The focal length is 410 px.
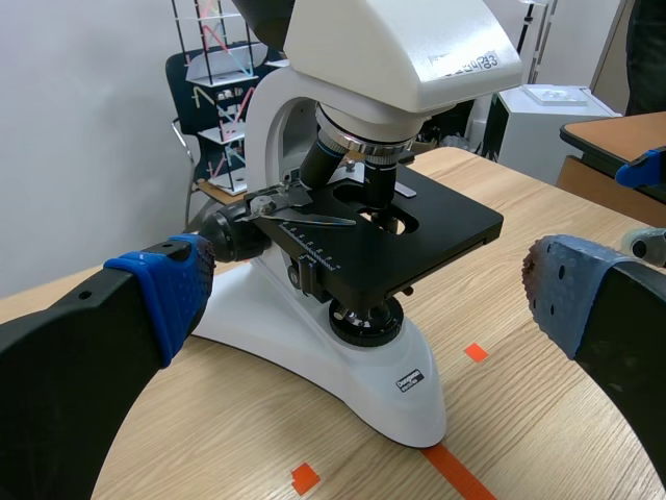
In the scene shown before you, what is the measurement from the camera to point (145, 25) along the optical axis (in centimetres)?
126.7

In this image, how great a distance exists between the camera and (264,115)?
305 millimetres

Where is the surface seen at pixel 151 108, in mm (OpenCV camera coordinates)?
(-632, -509, 1389)

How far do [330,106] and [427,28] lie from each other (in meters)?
0.068

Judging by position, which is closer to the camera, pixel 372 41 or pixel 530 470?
pixel 372 41

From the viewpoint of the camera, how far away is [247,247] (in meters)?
0.366

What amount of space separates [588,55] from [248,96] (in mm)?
2357

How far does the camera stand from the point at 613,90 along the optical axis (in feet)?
8.197

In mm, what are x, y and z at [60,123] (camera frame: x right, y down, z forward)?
(-801, -390, 1178)

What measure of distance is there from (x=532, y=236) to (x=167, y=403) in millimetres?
531

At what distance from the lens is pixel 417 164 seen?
2.674 ft

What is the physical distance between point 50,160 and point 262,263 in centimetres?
111.5

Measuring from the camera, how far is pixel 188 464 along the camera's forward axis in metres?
0.334

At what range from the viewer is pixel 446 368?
0.414 meters

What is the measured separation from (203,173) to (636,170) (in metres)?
1.272

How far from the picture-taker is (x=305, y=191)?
31.4 centimetres

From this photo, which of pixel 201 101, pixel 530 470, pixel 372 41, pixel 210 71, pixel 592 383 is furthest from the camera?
pixel 201 101

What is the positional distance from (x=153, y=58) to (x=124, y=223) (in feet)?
1.839

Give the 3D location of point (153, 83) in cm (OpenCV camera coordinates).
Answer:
(-61.4, -58.4, 136.4)

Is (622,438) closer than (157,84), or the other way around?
(622,438)

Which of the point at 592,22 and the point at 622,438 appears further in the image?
the point at 592,22

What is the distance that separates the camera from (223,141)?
3.922ft

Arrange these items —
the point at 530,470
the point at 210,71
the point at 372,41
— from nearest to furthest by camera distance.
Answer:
1. the point at 372,41
2. the point at 530,470
3. the point at 210,71
